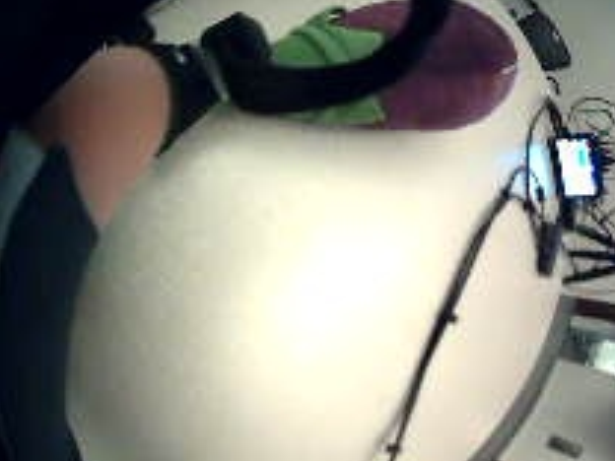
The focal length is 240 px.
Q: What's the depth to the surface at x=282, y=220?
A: Approximately 5.1 in
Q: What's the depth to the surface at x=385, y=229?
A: Approximately 5.9 in
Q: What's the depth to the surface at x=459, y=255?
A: Approximately 6.9 in
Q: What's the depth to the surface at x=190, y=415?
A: Approximately 4.0 in
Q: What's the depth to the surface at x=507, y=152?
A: Approximately 9.0 in
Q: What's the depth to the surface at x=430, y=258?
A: Approximately 6.4 in
